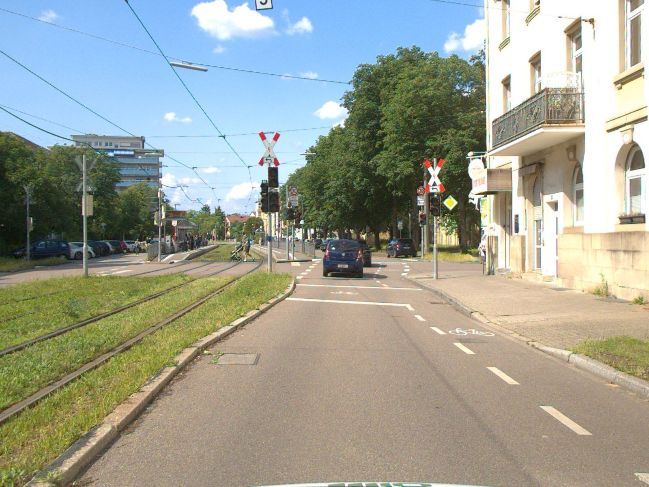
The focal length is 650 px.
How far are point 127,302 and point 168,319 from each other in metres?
3.56

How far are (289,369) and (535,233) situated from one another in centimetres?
1696

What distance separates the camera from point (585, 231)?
17805mm

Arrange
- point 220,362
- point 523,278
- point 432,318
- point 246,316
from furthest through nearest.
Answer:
point 523,278 → point 432,318 → point 246,316 → point 220,362

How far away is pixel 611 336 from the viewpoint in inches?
385

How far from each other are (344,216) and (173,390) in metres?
67.2

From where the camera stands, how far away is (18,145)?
54045 mm

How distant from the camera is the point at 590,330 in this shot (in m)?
10.8

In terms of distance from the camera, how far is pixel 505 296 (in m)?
17.0

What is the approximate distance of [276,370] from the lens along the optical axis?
7599 mm

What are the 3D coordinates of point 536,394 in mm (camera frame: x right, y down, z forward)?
(2186, 1484, 6696)

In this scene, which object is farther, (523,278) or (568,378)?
(523,278)

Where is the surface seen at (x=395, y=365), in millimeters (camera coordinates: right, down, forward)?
(878, 1435, 8064)

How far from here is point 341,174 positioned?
191 ft

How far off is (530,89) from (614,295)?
932cm

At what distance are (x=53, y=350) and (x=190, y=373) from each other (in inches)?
103

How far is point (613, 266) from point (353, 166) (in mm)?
42774

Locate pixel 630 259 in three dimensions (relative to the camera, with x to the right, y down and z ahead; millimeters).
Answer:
(7175, 346, 15130)

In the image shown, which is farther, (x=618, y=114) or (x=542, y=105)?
(x=542, y=105)

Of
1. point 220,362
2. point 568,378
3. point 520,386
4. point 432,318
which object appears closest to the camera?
point 520,386

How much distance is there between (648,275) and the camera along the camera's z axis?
47.1 feet

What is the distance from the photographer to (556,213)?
20.8 metres

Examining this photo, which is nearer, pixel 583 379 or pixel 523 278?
pixel 583 379
